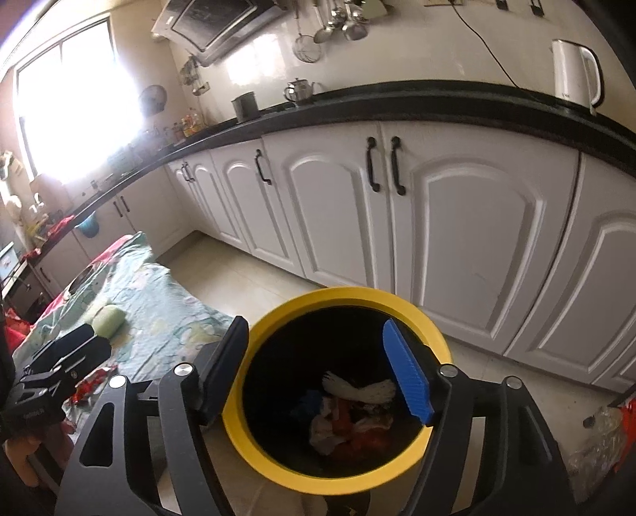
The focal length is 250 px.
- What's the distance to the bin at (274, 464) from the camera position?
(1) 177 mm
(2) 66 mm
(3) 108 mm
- 1
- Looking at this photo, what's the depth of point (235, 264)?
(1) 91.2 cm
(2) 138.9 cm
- 2
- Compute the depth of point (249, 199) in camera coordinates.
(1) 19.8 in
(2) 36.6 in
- 2
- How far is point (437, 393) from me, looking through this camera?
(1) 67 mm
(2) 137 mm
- 1
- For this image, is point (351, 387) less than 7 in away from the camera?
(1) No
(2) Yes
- 1
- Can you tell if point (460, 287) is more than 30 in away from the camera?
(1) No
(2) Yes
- 1
